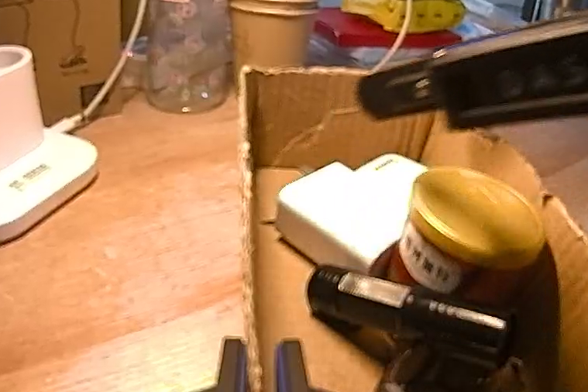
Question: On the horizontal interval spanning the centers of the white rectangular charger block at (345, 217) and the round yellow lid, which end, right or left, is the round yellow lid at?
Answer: Right

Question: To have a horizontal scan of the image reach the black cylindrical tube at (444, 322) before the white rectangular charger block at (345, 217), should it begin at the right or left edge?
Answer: Right

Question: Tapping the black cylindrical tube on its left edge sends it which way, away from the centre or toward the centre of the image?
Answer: Away from the centre

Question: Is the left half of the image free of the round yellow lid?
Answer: Yes

